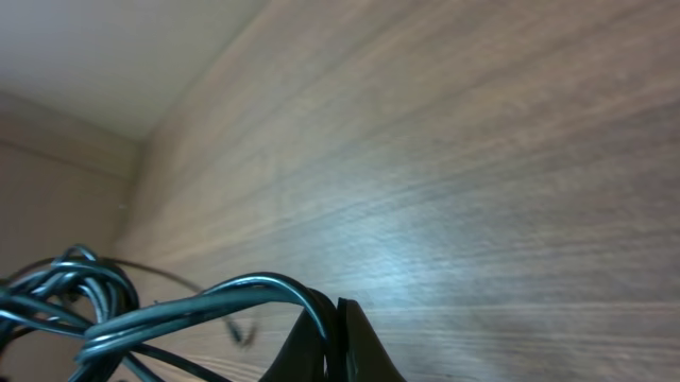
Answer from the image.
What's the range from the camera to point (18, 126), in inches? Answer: about 29.4 in
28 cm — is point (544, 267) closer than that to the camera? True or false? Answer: true
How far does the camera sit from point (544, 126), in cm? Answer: about 18.4 cm
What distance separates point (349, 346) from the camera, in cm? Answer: about 6.7 cm
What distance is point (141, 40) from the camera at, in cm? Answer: about 61.5 cm
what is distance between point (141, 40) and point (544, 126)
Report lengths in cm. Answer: about 67.5 cm
